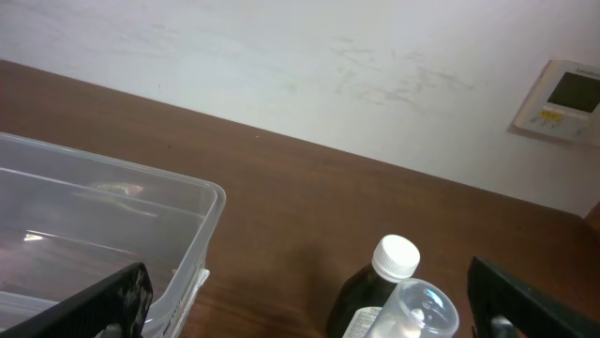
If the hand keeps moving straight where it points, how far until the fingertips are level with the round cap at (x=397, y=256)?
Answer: 9.7 cm
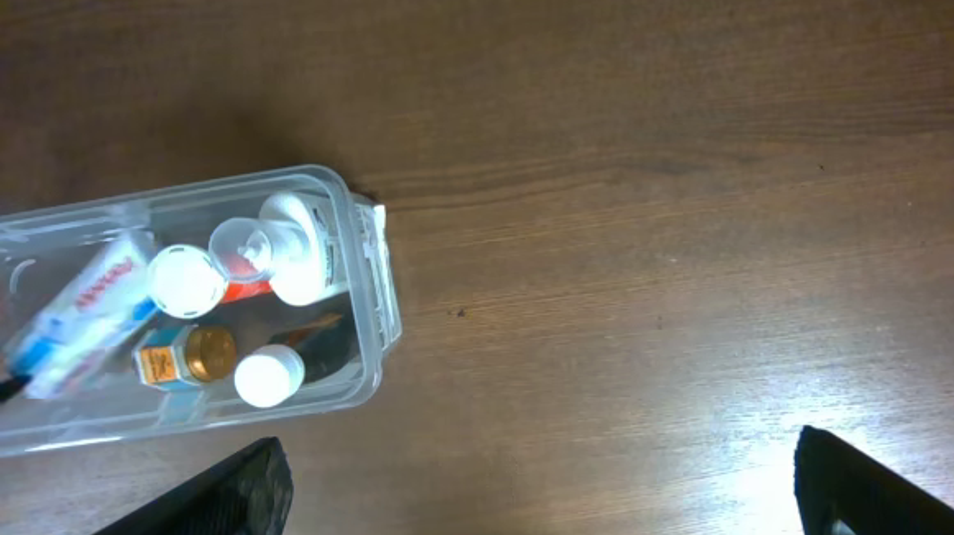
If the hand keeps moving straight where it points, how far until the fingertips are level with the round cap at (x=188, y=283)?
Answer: 14.8 cm
